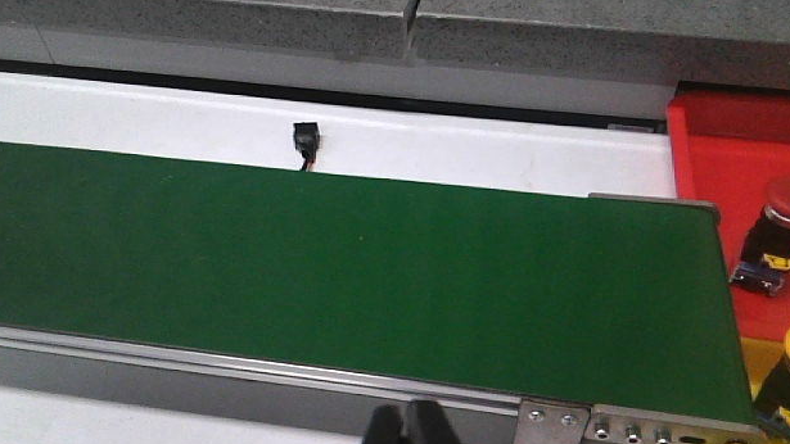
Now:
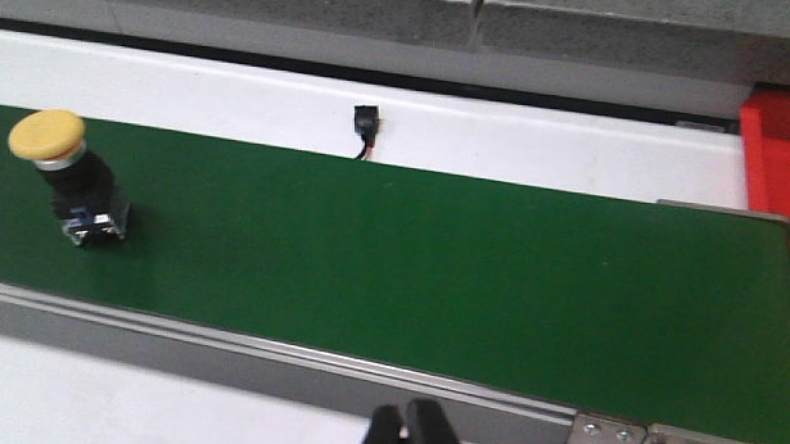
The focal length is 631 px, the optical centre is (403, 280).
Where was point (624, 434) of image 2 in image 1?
[569, 418]
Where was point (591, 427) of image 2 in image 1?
[536, 414]
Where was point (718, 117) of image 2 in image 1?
[646, 118]
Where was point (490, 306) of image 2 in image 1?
[433, 304]
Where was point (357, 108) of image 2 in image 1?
[296, 125]
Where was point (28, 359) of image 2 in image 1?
out of view
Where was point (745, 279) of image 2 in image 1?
[676, 263]
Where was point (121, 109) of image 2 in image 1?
[56, 137]
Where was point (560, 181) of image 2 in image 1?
[500, 186]
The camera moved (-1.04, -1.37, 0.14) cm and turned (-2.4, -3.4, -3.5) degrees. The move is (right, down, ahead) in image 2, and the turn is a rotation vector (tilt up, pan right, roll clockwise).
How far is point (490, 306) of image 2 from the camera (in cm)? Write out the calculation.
Same point in image 1: (433, 304)
Lens distortion: small
Corrected for the turn = (433, 304) rotated by (2.4, 3.4, 3.5) degrees = (470, 281)
Shift in y = 281 - 306 = -25 px
Pixels from centre = 281 - 280 = 1 px
Depth = (focal length × move down - pixels from centre × move ahead) / shift = (631 × (-1.37) - 1 × 0.14) / (-25) = (-864.47 - 0.14) / (-25) = -864.61 / (-25) = 34.6 cm
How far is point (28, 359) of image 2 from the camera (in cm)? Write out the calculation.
Same point in image 1: out of view, so can't triangulate
Depth ≈ 41.9 cm
